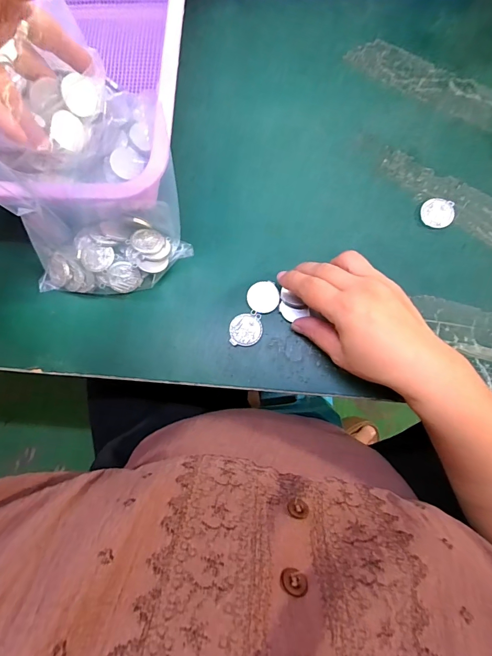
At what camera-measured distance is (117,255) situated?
33.8cm

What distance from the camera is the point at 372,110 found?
36.9 centimetres

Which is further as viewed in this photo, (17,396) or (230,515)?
(17,396)

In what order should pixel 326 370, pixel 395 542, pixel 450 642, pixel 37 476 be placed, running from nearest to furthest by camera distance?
pixel 450 642 → pixel 395 542 → pixel 37 476 → pixel 326 370

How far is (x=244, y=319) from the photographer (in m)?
0.332

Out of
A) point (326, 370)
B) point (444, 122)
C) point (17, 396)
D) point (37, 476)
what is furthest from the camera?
point (17, 396)

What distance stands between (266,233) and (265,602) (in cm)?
28.4

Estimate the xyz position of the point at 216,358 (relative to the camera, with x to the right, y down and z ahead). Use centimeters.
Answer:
(-2.7, 2.8, 32.9)

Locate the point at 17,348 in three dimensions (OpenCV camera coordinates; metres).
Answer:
(-0.213, 0.019, 0.341)

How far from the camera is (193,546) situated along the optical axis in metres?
0.181

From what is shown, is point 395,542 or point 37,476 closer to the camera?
point 395,542

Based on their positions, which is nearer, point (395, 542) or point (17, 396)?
point (395, 542)

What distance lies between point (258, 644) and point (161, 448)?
19.8 centimetres

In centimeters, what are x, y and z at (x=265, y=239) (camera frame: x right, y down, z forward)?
(1.9, -8.5, 34.9)

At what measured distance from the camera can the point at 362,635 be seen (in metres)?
0.157

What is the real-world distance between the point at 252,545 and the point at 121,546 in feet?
0.214

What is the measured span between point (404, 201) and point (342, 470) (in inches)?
10.04

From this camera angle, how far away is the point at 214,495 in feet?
0.694

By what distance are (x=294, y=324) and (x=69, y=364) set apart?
0.685ft

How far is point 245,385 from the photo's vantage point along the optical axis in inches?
12.86

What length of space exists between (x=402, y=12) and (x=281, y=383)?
41.1cm

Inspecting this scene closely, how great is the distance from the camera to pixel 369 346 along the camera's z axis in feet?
0.859

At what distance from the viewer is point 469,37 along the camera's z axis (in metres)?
0.378
